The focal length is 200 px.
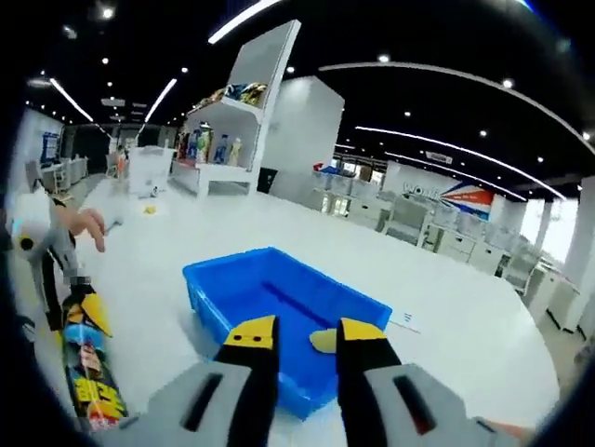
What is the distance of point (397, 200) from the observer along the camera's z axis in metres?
2.072

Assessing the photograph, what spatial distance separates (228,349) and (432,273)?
25.71 inches

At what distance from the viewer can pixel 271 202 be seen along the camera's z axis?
1.110 m

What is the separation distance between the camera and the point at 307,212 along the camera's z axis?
3.413ft

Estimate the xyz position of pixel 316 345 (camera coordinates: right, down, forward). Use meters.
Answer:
(0.012, 0.158, 0.223)

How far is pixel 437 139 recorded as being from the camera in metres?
3.781

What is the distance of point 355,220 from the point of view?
2371 mm

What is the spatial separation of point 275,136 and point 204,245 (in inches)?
109.99

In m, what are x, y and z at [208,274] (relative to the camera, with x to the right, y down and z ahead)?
(-0.139, 0.070, 0.244)

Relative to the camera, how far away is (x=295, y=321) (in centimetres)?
26.9

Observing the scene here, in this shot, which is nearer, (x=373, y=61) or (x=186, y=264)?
(x=186, y=264)

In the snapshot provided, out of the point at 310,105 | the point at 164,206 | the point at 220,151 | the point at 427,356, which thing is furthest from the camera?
the point at 310,105

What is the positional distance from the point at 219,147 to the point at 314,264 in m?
1.165

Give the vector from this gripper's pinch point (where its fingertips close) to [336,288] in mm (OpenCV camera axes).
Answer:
(29, 33, 134)

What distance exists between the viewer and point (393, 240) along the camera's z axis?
835 millimetres

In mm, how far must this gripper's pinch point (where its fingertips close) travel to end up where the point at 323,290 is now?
152

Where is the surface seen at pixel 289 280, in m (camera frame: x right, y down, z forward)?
(-0.029, 0.092, 0.312)

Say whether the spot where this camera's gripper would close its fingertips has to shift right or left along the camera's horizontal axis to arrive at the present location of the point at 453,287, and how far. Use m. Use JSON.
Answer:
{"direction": "right", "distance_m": 0.429}

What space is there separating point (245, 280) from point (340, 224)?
0.674m

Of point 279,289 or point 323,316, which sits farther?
point 279,289

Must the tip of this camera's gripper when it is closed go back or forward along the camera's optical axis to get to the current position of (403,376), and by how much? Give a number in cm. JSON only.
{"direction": "back", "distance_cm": 8.1}

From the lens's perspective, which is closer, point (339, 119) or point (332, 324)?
point (332, 324)

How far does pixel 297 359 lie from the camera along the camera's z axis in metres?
0.202

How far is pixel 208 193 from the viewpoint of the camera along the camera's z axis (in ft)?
3.426

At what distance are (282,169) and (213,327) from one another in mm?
2810

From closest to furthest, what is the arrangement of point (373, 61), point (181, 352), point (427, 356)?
point (181, 352)
point (427, 356)
point (373, 61)

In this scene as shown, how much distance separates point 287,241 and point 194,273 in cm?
37.3
